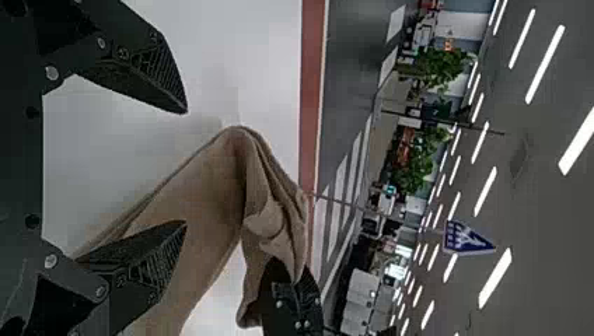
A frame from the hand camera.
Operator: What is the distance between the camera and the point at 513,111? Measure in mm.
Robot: About 6128 millimetres
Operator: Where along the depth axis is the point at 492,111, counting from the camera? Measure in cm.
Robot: About 780.5 centimetres
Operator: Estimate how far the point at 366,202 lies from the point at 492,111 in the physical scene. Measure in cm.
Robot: About 404.1 centimetres
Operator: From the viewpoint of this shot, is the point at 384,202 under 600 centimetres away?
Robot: No
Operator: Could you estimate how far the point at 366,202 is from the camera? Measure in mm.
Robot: About 8663 millimetres
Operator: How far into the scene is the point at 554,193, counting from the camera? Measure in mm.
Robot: About 3639 millimetres
